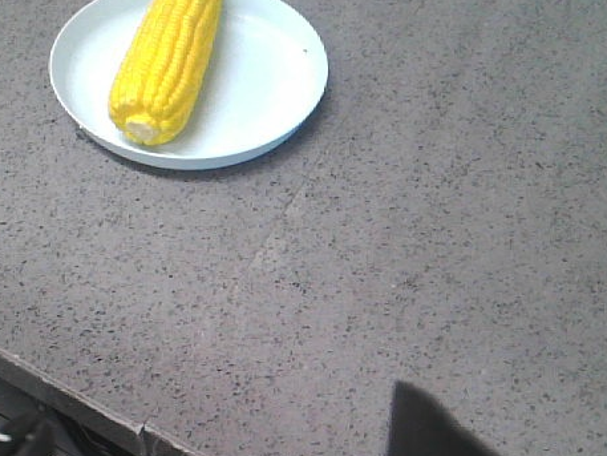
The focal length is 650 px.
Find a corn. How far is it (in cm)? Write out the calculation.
Position in the image: (166, 52)
Edges: (132, 40), (206, 69)
Size in pixels = sqrt((206 - 132)^2 + (69 - 40)^2) = 79 px
Real size ≈ 4.9 cm
Depth = focal length * real size / size in pixels = 650 * 4.9 / 79 = 40.3 cm
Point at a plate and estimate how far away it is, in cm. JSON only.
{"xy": [263, 88], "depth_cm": 45.1}
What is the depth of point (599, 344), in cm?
34.8
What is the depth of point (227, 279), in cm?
36.5
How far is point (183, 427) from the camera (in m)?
0.32
